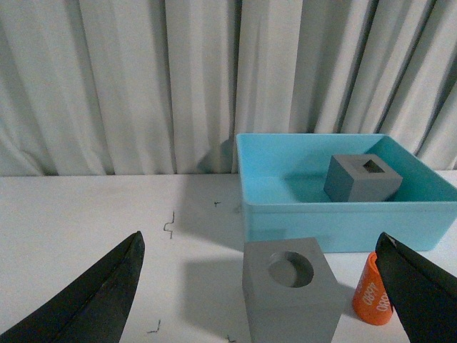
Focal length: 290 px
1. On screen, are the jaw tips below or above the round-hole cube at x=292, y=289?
above
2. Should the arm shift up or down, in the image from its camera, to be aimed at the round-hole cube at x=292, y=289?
down
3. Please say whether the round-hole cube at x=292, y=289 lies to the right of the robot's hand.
yes
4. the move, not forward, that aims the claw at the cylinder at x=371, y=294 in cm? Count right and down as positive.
+15.4, +20.7
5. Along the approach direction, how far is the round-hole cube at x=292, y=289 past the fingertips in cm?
11.4
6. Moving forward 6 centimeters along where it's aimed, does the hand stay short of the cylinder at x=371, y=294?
yes
